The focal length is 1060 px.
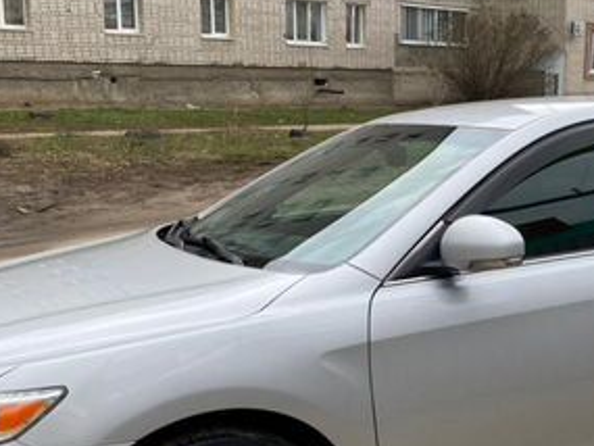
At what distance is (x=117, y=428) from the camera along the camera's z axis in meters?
2.69

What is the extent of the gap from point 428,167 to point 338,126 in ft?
74.3

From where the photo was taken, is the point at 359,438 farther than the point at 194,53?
No

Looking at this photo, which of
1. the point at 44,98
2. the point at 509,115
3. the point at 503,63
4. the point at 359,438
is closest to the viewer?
the point at 359,438

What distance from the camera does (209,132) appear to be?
73.7 ft

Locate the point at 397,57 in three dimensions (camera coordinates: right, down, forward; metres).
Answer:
(3.53, -5.78, 37.36)

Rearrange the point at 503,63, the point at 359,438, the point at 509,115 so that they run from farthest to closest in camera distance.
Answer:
the point at 503,63, the point at 509,115, the point at 359,438

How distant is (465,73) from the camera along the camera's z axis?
112 feet

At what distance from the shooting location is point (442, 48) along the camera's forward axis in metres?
37.3

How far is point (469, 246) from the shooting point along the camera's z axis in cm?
300

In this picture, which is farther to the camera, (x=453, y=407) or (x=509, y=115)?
(x=509, y=115)

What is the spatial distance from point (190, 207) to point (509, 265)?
1076 cm

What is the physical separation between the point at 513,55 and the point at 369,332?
32516 mm

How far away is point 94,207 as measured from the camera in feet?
45.2

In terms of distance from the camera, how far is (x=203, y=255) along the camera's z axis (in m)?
3.54

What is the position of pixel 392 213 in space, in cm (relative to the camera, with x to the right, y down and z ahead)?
(30, -3, 327)

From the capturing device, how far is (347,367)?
2.93m

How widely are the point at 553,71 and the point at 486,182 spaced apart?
3772 cm

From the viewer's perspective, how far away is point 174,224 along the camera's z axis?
14.0ft

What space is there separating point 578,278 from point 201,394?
1262mm

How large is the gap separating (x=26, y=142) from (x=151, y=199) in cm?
499

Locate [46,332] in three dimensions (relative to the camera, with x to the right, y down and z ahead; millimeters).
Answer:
(-646, 289, 2843)
